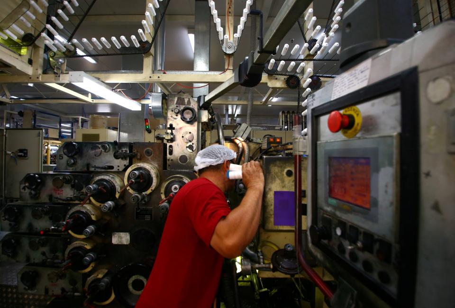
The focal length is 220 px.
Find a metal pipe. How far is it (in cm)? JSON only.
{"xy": [299, 217], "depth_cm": 91.1}
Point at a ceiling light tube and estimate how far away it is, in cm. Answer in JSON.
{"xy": [101, 89], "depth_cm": 179.2}
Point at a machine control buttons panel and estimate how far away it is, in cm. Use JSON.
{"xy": [358, 249], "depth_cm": 65.6}
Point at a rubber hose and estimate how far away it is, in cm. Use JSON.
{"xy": [219, 128], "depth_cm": 173.0}
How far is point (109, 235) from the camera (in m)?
1.618
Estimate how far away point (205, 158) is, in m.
1.210
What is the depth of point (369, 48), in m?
0.677
